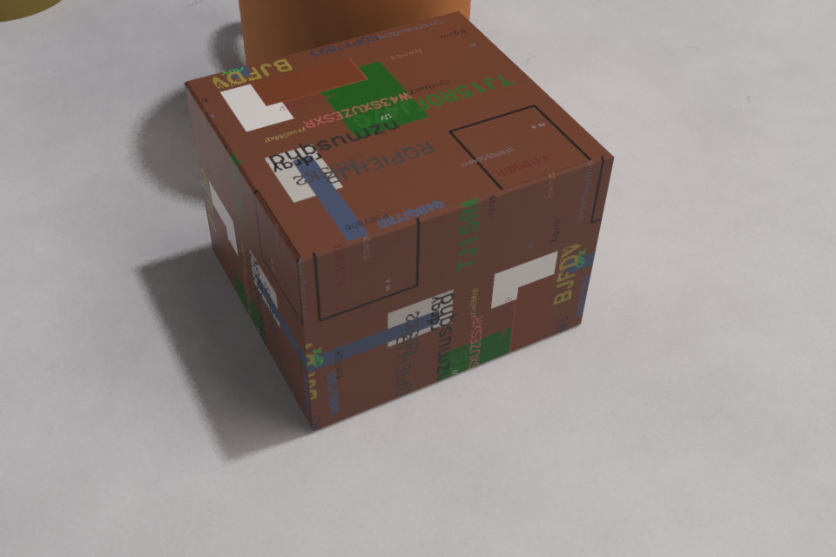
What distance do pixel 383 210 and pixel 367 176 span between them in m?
0.013

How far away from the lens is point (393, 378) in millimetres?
253

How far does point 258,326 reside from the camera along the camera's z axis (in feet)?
0.895

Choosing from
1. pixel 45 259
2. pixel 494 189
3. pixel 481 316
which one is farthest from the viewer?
pixel 45 259

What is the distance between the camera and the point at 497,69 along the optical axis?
0.262 metres

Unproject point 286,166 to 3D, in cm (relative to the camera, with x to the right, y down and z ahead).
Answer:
(-3.1, -2.6, 23.2)

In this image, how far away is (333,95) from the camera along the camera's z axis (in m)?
0.252

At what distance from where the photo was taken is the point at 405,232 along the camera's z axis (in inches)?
8.65

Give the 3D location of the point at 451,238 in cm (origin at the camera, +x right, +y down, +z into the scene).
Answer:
(0.8, -0.9, 22.8)

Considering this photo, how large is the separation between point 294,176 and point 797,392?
14.5cm

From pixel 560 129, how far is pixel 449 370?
0.069 metres

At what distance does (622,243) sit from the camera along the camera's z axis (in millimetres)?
305

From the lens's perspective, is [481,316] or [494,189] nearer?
[494,189]

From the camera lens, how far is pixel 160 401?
0.258 metres

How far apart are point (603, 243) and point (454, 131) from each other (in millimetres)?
83

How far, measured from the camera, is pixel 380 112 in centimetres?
24.7

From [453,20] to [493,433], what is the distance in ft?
0.380

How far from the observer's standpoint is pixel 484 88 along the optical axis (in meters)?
0.256

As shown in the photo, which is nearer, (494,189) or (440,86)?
(494,189)

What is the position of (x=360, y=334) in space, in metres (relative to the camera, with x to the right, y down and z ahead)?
(-0.014, 0.013, 0.235)

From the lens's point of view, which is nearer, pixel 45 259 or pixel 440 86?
pixel 440 86

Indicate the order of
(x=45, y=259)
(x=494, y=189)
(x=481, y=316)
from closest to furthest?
(x=494, y=189), (x=481, y=316), (x=45, y=259)

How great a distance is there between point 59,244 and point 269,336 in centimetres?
8.2
